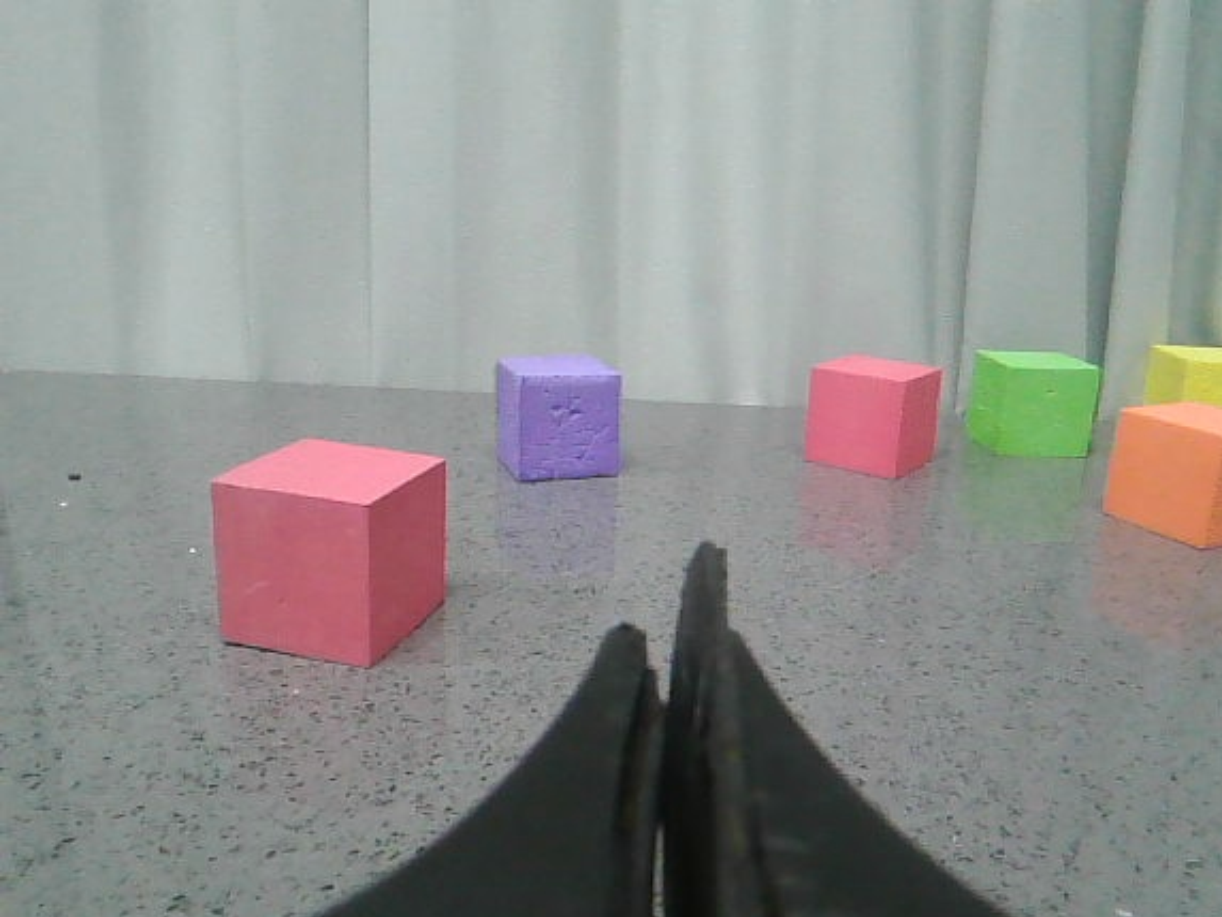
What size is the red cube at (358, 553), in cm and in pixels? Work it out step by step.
Real span: about 8.0 cm
Edges: (216, 553), (444, 553)
Span in pixels = 444 - 216 = 228 px
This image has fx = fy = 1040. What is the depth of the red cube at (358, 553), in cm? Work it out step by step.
Depth = focal length * real span / span in pixels = 1040 * 8.0 / 228 = 36.5 cm
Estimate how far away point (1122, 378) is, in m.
0.791
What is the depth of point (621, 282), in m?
0.771
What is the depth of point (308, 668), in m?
0.363
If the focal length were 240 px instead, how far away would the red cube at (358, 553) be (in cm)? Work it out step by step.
Depth = focal length * real span / span in pixels = 240 * 8.0 / 228 = 8.4 cm
